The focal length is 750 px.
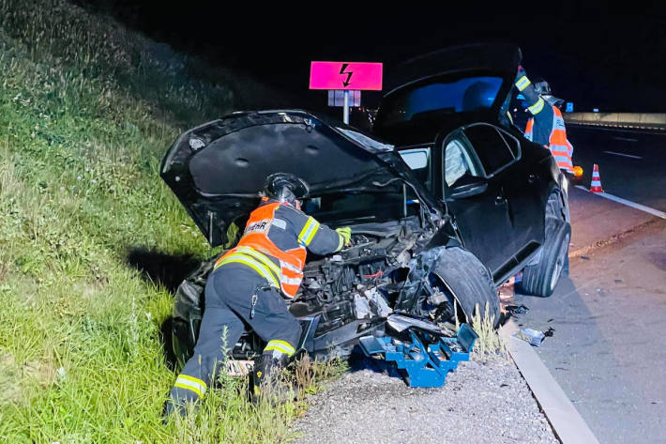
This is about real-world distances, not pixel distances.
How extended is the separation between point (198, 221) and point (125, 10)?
56.3ft

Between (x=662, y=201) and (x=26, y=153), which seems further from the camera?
(x=662, y=201)

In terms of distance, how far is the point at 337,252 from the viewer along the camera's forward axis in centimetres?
536

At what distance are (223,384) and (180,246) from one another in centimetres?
359

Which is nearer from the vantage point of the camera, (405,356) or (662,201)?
(405,356)

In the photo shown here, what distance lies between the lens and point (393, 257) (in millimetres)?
5352

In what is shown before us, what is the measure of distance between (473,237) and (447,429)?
2.06 m

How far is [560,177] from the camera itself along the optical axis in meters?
7.55

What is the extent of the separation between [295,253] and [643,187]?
413 inches

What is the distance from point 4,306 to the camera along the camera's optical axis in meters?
5.24

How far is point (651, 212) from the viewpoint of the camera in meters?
10.9

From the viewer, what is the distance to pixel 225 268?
4.64 metres

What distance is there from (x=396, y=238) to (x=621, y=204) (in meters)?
7.37

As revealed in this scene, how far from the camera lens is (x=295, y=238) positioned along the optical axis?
4836mm

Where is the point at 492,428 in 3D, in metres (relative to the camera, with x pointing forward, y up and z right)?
(4.34, -1.19, 0.92)

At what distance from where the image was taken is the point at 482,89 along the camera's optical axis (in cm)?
747

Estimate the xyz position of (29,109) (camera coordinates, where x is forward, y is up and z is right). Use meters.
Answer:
(9.05, 1.35, -3.64)

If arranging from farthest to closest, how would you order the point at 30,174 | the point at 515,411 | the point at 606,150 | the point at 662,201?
the point at 606,150, the point at 662,201, the point at 30,174, the point at 515,411

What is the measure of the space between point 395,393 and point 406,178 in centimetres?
146

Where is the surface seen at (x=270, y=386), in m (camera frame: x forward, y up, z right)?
(4.43, -0.96, -0.37)

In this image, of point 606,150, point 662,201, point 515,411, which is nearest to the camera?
point 515,411

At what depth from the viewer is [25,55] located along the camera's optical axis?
11250 mm
